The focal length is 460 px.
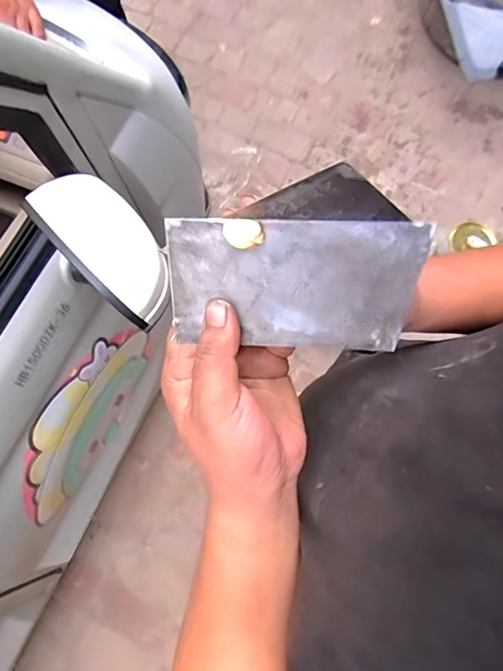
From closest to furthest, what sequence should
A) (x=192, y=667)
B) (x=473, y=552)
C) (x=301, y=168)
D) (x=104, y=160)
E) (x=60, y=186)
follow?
1. (x=473, y=552)
2. (x=192, y=667)
3. (x=60, y=186)
4. (x=104, y=160)
5. (x=301, y=168)

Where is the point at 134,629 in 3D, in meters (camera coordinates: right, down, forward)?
(-0.340, 0.852, 1.338)

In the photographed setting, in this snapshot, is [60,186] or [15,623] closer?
[60,186]

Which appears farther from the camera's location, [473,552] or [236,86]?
[236,86]

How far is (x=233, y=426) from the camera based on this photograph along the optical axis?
25.2 centimetres

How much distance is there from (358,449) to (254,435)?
3.74 inches

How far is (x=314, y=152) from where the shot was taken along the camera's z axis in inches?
69.36

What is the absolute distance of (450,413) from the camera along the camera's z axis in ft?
0.891

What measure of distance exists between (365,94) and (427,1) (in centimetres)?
45.5

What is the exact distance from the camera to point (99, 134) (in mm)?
604

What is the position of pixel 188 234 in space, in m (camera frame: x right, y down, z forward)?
(-0.034, -0.054, 0.249)

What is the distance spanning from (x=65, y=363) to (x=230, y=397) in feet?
2.395

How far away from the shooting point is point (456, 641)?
18.6cm

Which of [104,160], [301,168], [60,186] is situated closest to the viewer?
[60,186]

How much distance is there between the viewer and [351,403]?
362mm

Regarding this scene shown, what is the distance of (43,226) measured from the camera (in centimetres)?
46.3

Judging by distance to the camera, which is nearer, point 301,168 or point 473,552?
point 473,552

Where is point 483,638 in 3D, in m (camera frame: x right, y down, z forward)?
(0.090, 0.118, 0.180)

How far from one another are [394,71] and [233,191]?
765mm

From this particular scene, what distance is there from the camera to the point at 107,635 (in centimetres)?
131.8

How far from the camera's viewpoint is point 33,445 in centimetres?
69.4

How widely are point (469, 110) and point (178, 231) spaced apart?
188.5 cm

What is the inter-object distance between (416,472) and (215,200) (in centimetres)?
154.2
